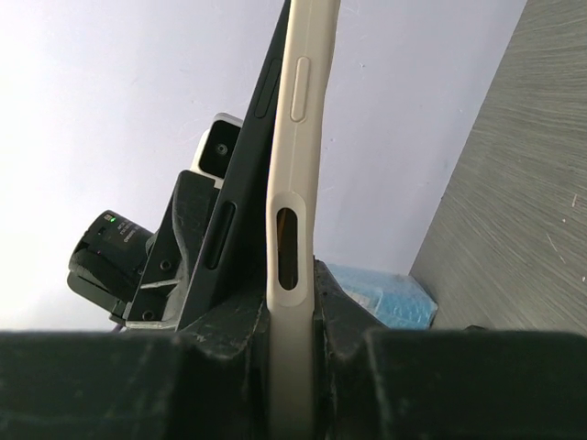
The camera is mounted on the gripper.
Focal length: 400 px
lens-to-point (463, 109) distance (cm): 60
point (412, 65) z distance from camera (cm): 58
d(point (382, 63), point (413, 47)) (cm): 5
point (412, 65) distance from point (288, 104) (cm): 55
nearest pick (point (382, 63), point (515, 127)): point (515, 127)
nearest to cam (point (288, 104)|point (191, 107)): point (288, 104)
